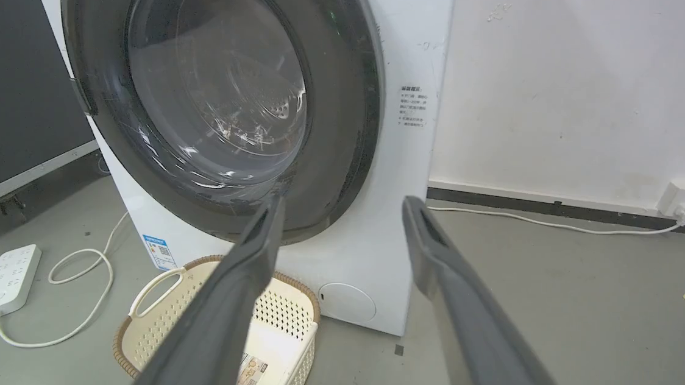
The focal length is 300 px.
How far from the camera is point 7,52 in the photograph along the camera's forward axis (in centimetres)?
80.0

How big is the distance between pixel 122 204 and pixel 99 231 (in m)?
0.147

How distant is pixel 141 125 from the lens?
1.556 feet

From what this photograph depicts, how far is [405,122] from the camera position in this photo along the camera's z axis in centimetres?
35.3

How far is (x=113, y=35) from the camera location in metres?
0.411

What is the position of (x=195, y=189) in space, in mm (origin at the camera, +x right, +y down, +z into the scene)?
(-245, -6, 489)

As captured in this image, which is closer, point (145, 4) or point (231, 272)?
point (231, 272)

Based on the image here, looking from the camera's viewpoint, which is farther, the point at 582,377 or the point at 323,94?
the point at 582,377

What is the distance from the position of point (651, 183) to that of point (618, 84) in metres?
0.306

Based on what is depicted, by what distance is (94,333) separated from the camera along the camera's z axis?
2.018 ft

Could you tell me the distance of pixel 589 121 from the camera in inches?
29.82

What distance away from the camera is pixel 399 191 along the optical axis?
40.5 cm

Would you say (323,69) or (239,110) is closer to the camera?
(323,69)

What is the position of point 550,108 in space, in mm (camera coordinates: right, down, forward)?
(541, -220, 770)

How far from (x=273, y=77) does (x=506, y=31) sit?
24.73 inches

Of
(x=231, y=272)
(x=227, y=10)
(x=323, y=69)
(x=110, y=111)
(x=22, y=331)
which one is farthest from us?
(x=22, y=331)

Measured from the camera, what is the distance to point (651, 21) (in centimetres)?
62.1

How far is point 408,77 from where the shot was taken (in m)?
0.326

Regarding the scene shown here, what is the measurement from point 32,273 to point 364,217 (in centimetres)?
94.7

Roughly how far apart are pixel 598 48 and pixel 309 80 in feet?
2.468

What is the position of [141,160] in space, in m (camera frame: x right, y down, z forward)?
(-0.340, -0.054, 0.488)

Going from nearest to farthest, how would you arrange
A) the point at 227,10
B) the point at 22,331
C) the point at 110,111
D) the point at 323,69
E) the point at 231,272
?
the point at 231,272
the point at 323,69
the point at 227,10
the point at 110,111
the point at 22,331

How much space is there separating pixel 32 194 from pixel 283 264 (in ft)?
3.895
